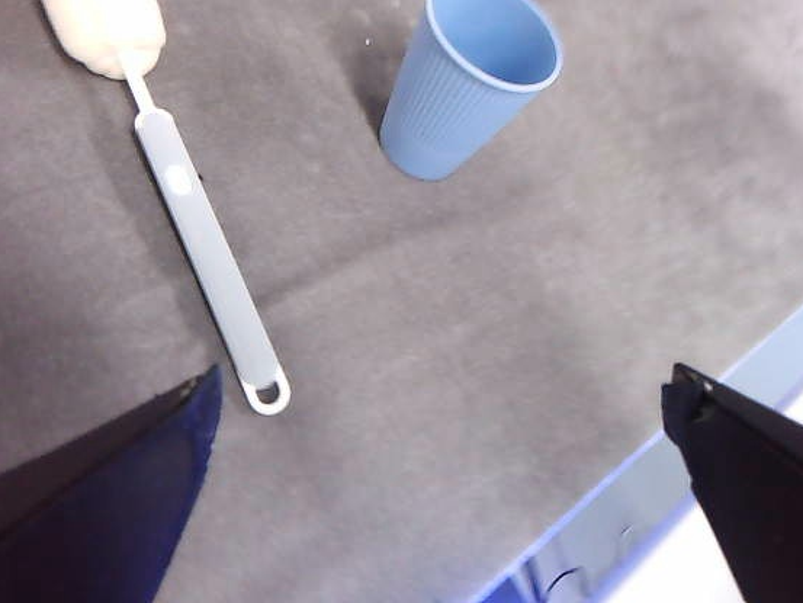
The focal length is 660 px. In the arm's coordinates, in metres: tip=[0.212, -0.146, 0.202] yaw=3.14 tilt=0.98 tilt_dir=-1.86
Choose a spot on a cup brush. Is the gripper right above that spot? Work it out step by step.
Cup brush: at (190, 211)
Spot straight below the gripper: (269, 545)
Error right in the image ~ -0.062 m
Error up in the image ~ 0.145 m
Image right, in the arm's axes = (cos(yaw), sin(yaw)) = (cos(3.14), sin(3.14)) = (-1.000, 0.002)
Image up, in the arm's axes = (-sin(yaw), cos(yaw)) = (-0.002, -1.000)
Move = error right * image right + error up * image up = -0.062 * (-1.000, 0.002) + 0.145 * (-0.002, -1.000) = (0.062, -0.145) m
New position = tip + move = (0.212, -0.146) + (0.062, -0.145) = (0.274, -0.291) m
Distance to move = sqrt(0.062**2 + (-0.145)**2) = 0.158 m
Lined up (within 0.02 m)? 0.158 >= 0.02, so no
